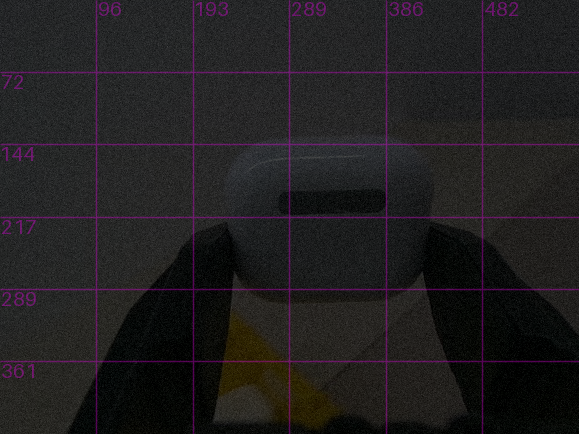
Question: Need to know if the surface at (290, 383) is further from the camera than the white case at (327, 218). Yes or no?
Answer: Yes.

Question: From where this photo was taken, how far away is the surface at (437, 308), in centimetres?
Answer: ~8.6 cm.

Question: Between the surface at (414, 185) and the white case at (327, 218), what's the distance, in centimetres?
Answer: ~2.1 cm.

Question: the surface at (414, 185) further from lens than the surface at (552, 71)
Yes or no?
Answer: No.

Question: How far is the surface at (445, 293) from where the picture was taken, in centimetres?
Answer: ~8.3 cm.

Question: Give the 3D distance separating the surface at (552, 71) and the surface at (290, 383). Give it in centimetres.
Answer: ~100.4 cm.

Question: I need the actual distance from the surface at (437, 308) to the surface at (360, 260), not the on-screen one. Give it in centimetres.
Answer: ~2.1 cm.

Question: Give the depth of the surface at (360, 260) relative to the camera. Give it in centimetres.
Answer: ~8.9 cm.

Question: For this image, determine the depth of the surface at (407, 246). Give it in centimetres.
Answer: ~8.8 cm.

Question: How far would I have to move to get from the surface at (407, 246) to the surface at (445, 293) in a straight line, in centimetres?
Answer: ~1.3 cm.

